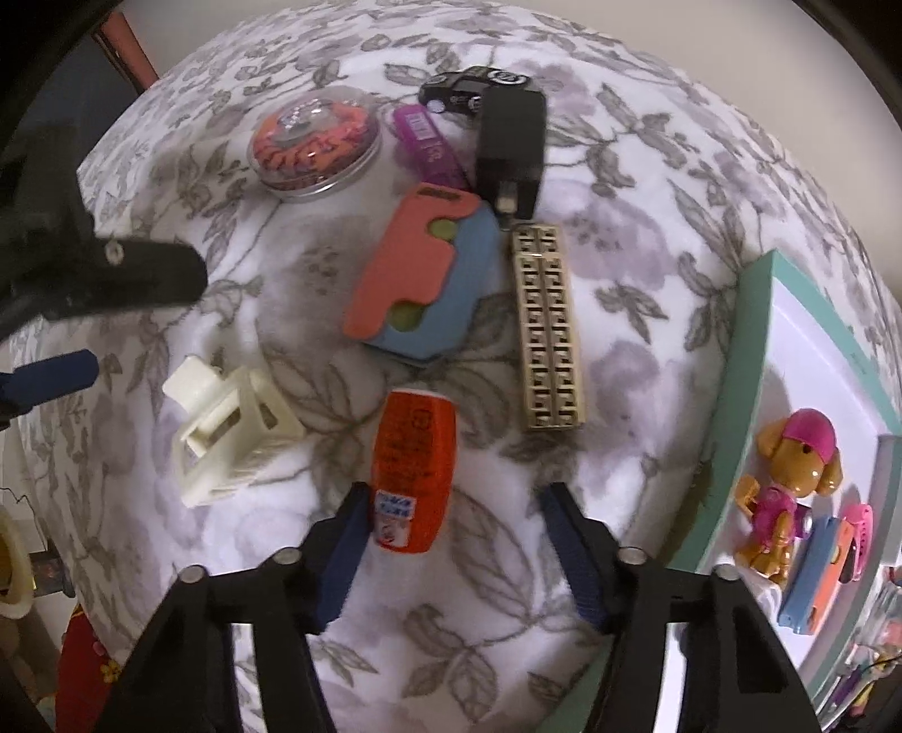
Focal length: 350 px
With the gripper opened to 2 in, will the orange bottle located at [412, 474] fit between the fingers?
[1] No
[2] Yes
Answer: [2]
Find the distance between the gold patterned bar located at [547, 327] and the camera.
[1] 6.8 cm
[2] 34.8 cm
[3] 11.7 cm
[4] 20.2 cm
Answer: [3]
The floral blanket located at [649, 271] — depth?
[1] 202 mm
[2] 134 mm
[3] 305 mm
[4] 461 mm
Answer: [2]
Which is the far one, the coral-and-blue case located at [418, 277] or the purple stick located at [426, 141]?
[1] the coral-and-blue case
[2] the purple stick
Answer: [2]
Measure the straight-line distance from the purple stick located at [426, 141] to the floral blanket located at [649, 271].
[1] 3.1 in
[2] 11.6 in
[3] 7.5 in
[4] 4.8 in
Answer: [4]
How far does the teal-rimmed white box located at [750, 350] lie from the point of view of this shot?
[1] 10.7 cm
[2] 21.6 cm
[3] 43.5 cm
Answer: [1]
